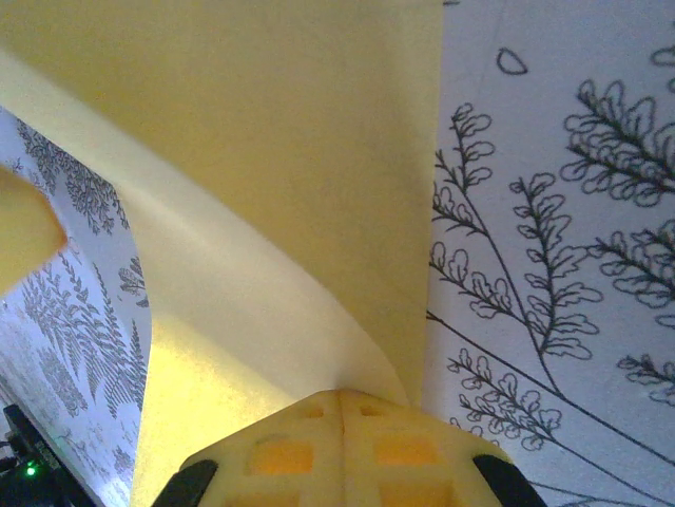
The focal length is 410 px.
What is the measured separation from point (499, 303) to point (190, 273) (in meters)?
0.079

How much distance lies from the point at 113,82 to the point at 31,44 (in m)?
0.026

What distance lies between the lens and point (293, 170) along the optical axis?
74 millimetres

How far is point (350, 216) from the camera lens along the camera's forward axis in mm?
71

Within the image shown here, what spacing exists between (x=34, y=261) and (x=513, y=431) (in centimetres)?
10.4

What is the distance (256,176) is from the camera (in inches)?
3.11

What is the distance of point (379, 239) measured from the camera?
2.73 inches

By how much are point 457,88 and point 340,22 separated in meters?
0.020

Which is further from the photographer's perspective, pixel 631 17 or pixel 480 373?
pixel 480 373

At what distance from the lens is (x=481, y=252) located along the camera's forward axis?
61 mm

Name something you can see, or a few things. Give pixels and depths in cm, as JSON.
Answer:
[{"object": "paper", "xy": [265, 158], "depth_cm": 7.6}]

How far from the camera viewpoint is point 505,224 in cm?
5.7

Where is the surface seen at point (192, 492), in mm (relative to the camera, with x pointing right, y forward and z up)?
(-20, 55, -32)

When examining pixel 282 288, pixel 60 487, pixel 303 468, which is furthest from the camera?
pixel 60 487

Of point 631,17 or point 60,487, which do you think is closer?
point 631,17

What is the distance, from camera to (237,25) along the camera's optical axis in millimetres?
70

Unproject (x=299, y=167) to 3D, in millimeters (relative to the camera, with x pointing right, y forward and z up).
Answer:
(-7, 73, 15)

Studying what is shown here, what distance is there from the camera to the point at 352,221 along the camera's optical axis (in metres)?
0.071
